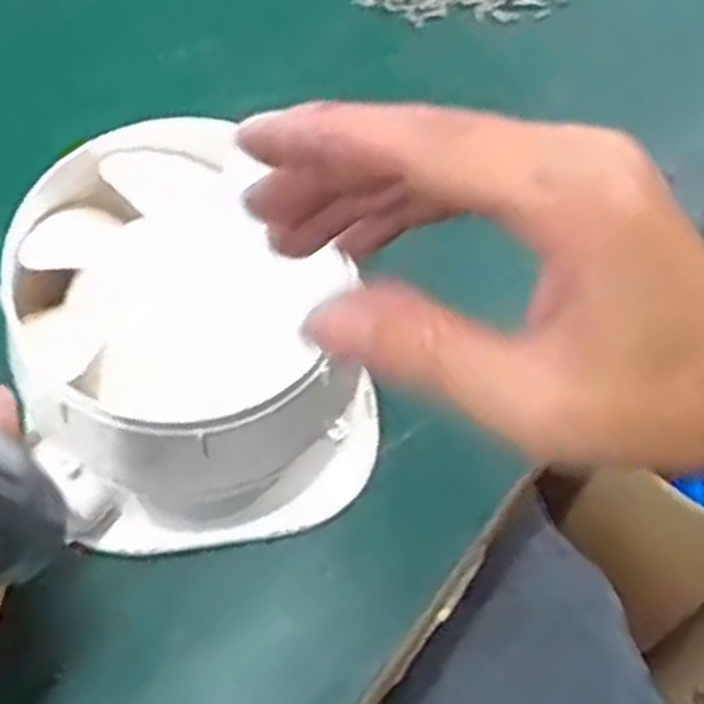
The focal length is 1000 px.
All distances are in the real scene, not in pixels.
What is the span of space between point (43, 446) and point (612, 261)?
0.698 ft

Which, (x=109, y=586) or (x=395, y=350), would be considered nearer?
(x=395, y=350)

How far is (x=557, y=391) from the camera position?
21.8 centimetres

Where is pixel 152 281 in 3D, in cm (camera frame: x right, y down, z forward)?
(-6.9, -2.4, 34.4)

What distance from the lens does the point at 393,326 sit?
0.730ft

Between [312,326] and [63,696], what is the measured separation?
8.55 inches

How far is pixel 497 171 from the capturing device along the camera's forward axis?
211 millimetres

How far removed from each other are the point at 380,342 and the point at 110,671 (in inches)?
8.72

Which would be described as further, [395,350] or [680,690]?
[680,690]

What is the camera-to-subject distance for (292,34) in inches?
18.89

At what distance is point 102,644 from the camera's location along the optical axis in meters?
0.380

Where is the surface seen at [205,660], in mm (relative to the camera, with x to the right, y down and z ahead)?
(-59, 123, 398)

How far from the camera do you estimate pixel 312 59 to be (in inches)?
18.50

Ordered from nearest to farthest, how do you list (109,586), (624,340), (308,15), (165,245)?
(624,340) → (165,245) → (109,586) → (308,15)

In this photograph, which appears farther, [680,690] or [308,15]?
[680,690]

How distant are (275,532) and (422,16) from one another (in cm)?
26.7

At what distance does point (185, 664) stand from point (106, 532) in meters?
0.065

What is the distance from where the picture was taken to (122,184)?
34.6 centimetres

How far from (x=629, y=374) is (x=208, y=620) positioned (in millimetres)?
244

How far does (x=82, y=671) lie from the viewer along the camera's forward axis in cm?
37.3

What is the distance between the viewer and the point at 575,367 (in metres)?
0.216

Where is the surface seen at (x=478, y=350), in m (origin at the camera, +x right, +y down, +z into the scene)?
(0.028, 0.000, 0.221)

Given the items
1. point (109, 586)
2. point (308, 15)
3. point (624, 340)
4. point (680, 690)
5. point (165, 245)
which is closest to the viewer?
point (624, 340)
